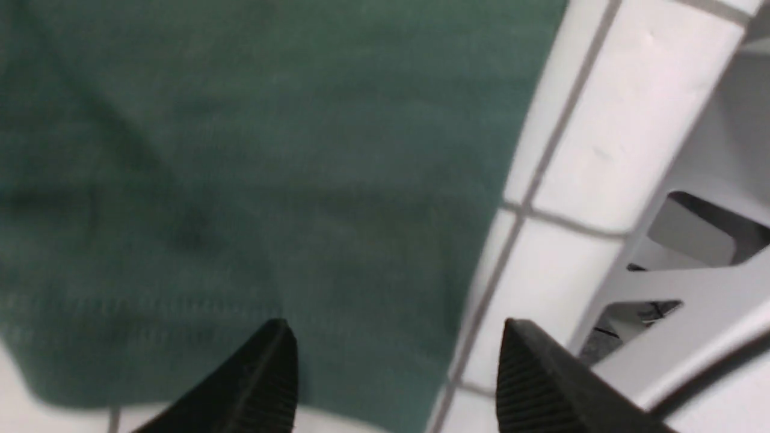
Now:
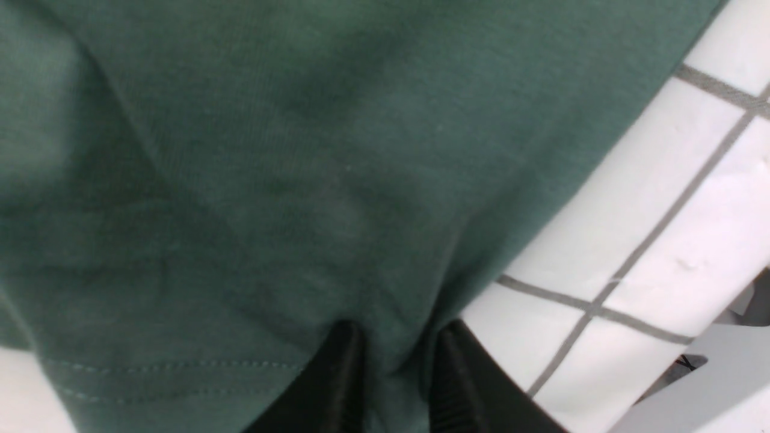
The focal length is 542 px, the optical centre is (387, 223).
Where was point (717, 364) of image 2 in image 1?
[699, 304]
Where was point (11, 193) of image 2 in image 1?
out of view
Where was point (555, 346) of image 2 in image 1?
[495, 255]
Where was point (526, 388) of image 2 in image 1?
[476, 306]
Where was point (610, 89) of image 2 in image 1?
out of view
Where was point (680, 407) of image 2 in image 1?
[662, 350]
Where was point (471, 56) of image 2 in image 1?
out of view
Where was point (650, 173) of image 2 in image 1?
[547, 60]
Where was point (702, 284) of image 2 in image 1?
[622, 171]
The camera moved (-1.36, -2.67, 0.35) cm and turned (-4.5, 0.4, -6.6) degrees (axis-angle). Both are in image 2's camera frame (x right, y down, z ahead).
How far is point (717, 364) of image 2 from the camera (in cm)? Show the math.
In image 1: (699, 304)
Lens distortion: small
With the camera's turn undone = (699, 304) rotated by (4.5, -0.4, 6.6) degrees = (682, 295)
Parallax in y = 295 - 364 = -69 px
Pixels from centre = 295 - 223 = 72 px
Depth = (focal length * move down - pixels from centre * move ahead) / parallax = (542 * (-2.67) - 72 * 0.35) / (-69) = (-1447.14 - 25.2) / (-69) = -1472.34 / (-69) = 21.3 cm
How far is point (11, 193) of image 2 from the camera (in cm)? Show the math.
In image 1: out of view, so can't triangulate
Depth ~ 9.5 cm
